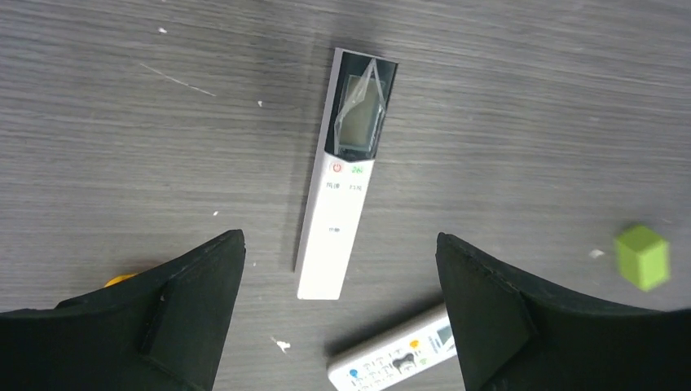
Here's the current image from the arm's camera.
[request] Measure the width of the slim white rectangular remote control at column 363, row 73 from the image. Use cm. Leave out the unit.
[reply] 3.2
[request] Quick question, how long is the bright green block at column 641, row 244? Use cm. Leave out the unit.
[reply] 5.6
[request] Identify the one closer to the camera: the bright green block at column 641, row 244 or the slim white rectangular remote control at column 363, row 73.
[reply] slim white rectangular remote control
